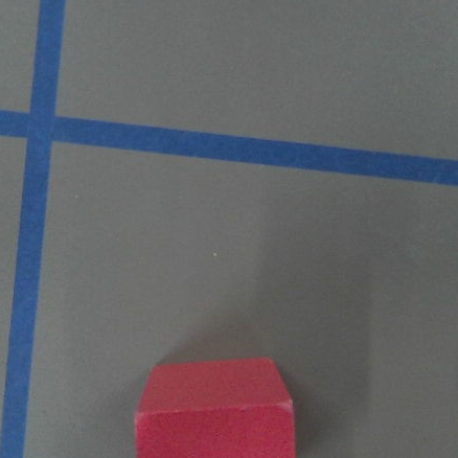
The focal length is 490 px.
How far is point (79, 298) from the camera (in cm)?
19.9
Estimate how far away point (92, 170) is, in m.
0.195
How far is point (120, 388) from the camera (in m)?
0.201
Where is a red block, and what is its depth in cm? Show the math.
Location: (214, 420)
Opposite edges: (135, 433), (293, 427)
Apparent size = √((293 - 135)² + (433 - 427)²) = 158 px
Real size ≈ 4.9 cm
Distance = focal length × real size / apparent size = 490 × 4.9 / 158 = 15.2 cm
